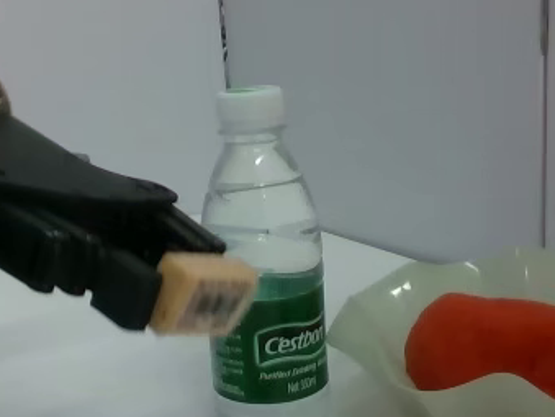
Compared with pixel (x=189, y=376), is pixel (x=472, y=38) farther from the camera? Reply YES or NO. YES
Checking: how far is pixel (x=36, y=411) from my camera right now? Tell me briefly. Approximately 21.9 in.
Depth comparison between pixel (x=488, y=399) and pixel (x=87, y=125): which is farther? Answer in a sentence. Pixel (x=87, y=125) is more distant.
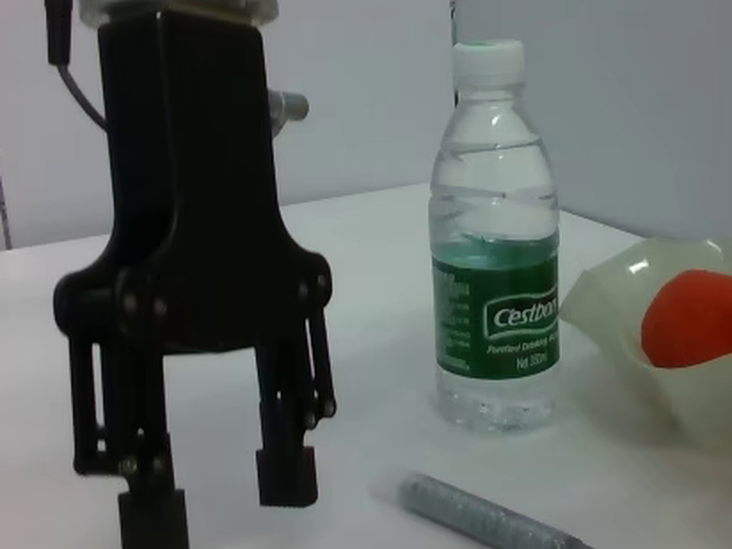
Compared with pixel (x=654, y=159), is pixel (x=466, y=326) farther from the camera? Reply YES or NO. NO
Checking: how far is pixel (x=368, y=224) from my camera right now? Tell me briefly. Approximately 34.8 in.
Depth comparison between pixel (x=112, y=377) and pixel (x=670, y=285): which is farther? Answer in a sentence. Pixel (x=670, y=285) is more distant.
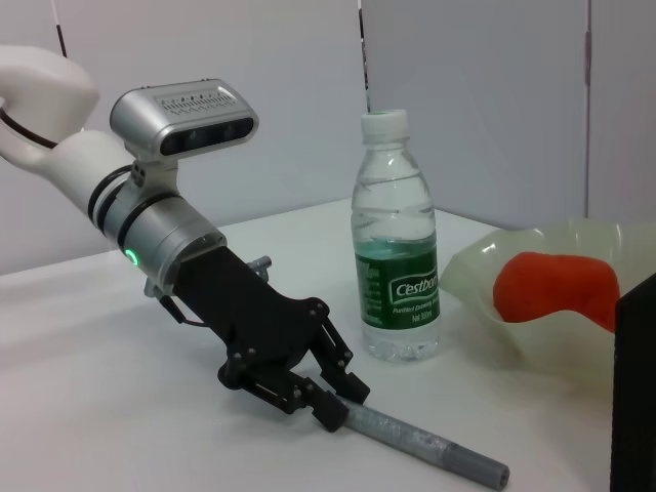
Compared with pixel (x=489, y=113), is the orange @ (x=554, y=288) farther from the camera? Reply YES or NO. NO
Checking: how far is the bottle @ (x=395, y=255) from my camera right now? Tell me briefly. Approximately 16.6 in.
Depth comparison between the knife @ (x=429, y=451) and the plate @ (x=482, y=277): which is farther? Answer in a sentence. The plate is more distant.
